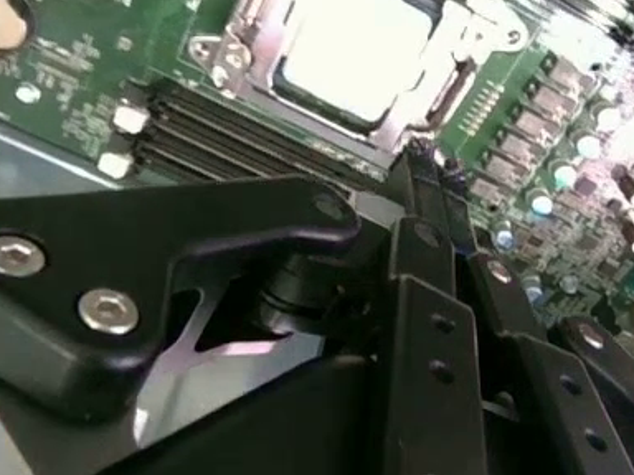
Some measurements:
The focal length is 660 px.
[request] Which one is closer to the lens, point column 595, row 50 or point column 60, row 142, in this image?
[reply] point column 595, row 50
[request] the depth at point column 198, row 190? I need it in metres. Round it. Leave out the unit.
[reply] 0.10
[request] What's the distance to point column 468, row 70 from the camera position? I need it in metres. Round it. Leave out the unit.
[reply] 0.23
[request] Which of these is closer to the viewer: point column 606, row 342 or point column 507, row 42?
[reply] point column 606, row 342
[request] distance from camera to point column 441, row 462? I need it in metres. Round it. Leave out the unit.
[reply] 0.07
